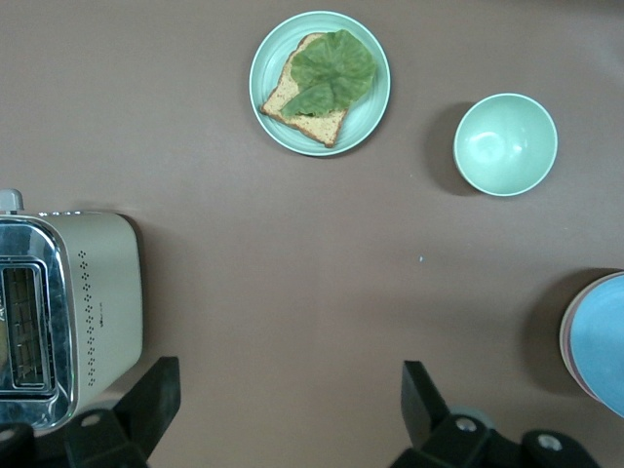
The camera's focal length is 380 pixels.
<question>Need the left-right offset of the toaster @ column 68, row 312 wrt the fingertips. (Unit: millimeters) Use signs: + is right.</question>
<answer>-266</answer>
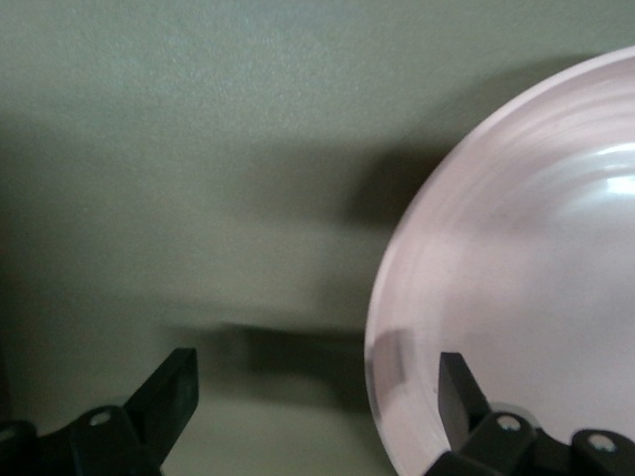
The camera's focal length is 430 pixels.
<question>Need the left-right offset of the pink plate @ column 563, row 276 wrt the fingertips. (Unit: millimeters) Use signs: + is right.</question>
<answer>92</answer>
